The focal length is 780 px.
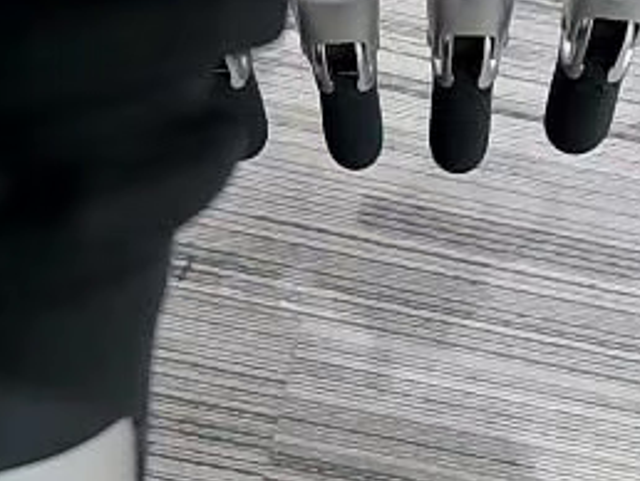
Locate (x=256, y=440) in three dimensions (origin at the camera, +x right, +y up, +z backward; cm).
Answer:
(-4.7, -14.9, -57.3)

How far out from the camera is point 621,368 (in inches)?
22.77

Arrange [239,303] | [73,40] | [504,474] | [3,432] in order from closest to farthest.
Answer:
1. [73,40]
2. [3,432]
3. [504,474]
4. [239,303]

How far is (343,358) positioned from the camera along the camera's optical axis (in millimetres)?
594

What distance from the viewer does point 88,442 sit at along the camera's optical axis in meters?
0.107

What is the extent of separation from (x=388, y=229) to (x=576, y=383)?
0.193 meters

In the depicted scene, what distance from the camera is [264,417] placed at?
22.80 inches

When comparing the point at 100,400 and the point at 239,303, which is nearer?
the point at 100,400

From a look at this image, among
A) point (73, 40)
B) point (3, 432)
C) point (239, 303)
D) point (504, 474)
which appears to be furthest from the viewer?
point (239, 303)

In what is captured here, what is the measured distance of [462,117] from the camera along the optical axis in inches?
7.21

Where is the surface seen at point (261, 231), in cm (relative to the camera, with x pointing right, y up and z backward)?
(-4.6, 0.5, -63.9)

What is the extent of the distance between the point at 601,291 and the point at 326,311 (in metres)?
0.220

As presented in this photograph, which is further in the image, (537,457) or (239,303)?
(239,303)

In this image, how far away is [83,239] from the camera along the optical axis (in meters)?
0.069

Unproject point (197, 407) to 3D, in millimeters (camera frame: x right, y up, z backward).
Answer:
(-92, -126, -585)

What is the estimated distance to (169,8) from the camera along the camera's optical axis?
0.212ft

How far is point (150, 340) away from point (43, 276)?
41mm

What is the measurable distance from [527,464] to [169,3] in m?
0.548

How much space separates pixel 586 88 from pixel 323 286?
1.520 feet

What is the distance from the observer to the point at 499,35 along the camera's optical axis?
0.554 ft

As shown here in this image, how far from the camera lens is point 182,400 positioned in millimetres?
587
